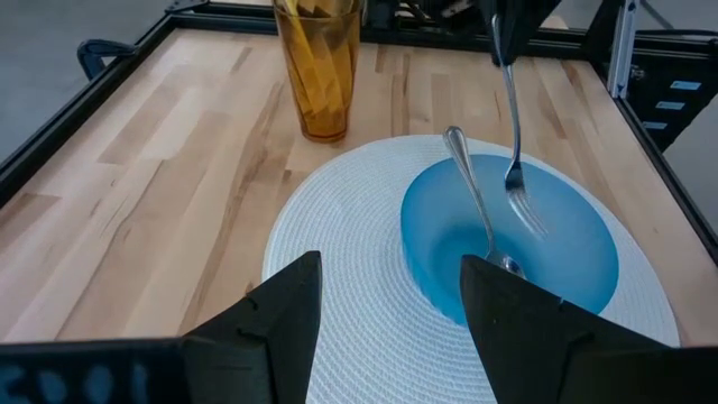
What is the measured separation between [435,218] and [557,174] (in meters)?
0.198

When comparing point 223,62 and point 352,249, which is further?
point 223,62

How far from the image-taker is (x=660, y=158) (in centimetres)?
47.6

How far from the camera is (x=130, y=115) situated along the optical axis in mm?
480

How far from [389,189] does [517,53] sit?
18.4cm

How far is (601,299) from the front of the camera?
26.9cm

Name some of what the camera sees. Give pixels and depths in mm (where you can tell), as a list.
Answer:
- silver fork [516, 134]
- silver spoon [477, 202]: 355 mm

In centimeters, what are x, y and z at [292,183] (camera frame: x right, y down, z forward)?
(-8.0, -2.8, 41.6)

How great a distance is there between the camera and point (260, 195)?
1.315 feet

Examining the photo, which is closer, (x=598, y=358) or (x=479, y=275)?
(x=598, y=358)

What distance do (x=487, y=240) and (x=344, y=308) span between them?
0.160 m

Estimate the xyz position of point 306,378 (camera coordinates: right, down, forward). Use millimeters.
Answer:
(-13, 42, 88)

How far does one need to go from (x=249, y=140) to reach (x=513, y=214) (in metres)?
0.322

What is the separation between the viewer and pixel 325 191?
0.408 meters

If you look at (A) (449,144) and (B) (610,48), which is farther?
(B) (610,48)

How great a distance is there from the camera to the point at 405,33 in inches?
24.94

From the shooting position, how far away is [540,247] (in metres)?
0.344

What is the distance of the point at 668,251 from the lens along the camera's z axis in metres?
0.380
